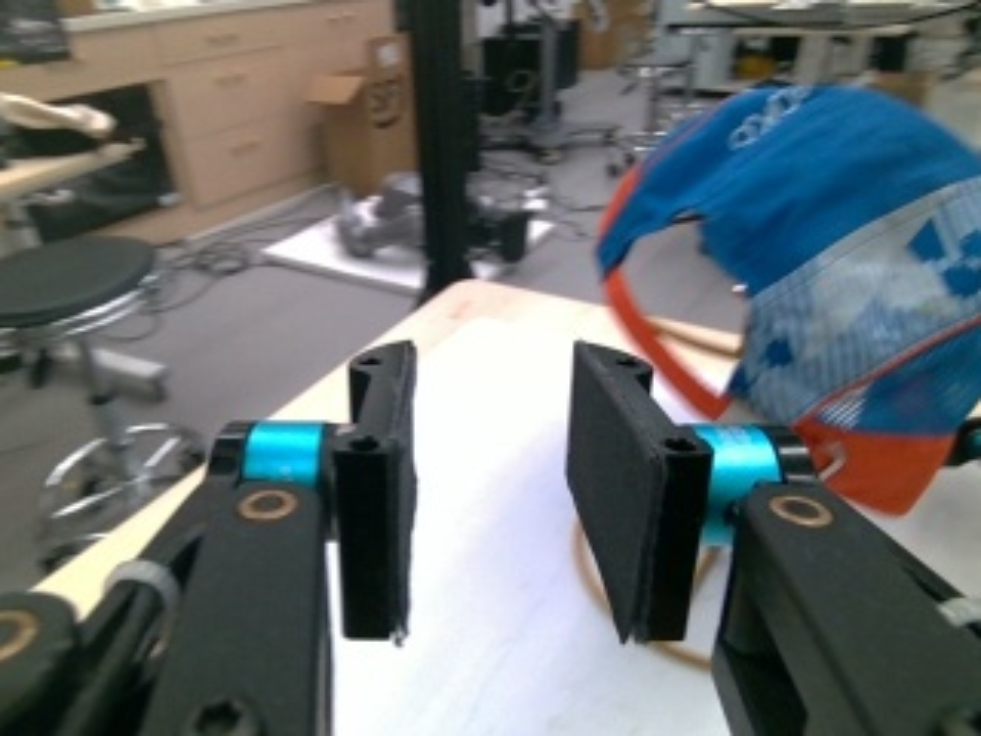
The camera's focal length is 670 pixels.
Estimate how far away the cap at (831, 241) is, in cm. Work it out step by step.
Physical size ≈ 12.4 cm
Endpoints: (740, 399), (910, 105)
Size in pixels = √((910 - 740)² + (399 - 105)²) = 340 px
Distance from the camera = focal length · physical size / size in pixels = 670 · 12.4 / 340 = 24.4 cm
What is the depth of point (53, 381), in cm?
182.9
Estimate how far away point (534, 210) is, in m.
2.699
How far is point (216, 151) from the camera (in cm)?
277.4
